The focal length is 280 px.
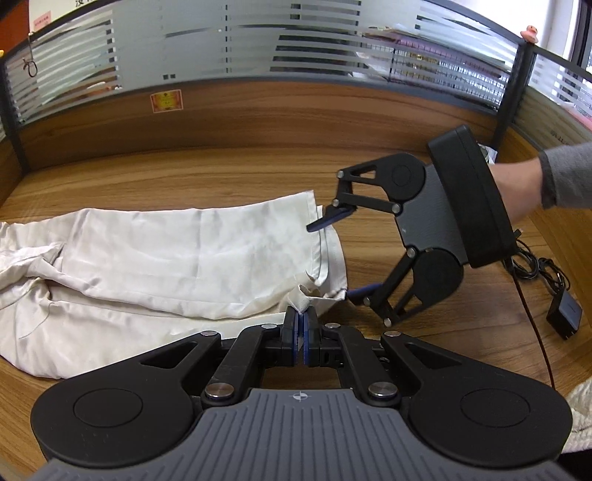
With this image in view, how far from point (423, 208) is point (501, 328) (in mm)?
219

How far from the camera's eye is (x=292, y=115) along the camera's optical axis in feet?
1.541

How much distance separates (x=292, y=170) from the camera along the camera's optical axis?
1.471 ft

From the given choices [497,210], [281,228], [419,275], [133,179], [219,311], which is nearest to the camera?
[497,210]

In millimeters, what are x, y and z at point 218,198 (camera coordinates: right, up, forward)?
(-125, 70, 392)

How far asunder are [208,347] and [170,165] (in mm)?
455

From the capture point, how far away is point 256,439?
0.045 metres

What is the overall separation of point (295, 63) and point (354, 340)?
477 millimetres

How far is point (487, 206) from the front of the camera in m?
0.152

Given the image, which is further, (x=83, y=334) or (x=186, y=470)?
(x=83, y=334)

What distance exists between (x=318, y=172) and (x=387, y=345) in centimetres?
39.3

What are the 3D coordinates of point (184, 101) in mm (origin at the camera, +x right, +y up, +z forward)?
(-217, 265, 424)

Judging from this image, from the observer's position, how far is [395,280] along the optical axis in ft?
0.720

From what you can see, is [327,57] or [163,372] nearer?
[163,372]

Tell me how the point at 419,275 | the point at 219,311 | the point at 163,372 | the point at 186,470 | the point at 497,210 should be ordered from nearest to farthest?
the point at 186,470
the point at 163,372
the point at 497,210
the point at 419,275
the point at 219,311

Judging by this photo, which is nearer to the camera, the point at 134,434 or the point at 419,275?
the point at 134,434

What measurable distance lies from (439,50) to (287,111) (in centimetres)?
33.4

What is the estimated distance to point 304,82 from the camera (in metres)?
0.426

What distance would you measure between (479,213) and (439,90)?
451 mm

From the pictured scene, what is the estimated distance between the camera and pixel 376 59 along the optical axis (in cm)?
41.1

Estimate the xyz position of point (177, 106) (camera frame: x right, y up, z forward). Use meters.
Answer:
(-0.233, 0.259, 0.428)

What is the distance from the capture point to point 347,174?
10.04 inches

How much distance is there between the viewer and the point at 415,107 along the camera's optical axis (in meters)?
0.469
